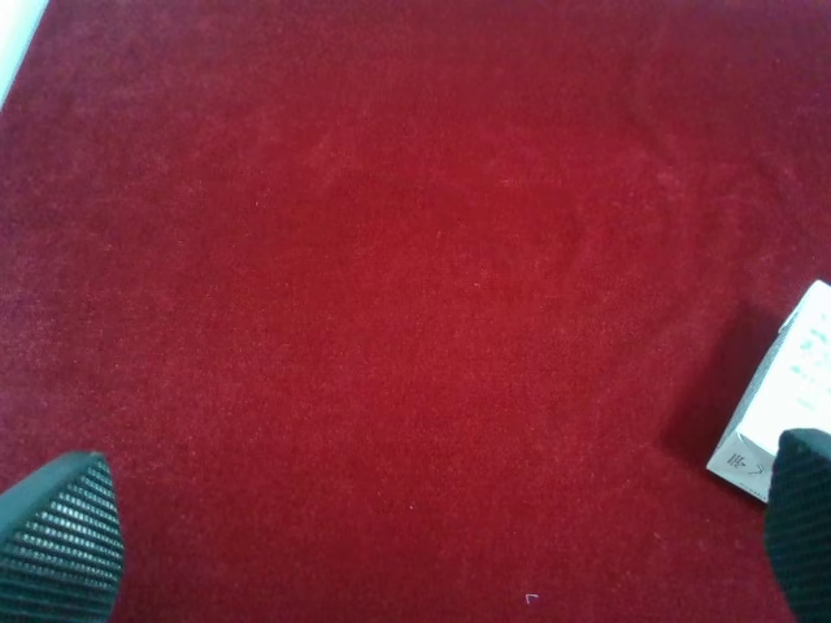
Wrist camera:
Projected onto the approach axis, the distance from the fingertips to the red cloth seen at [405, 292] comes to 31.3cm.
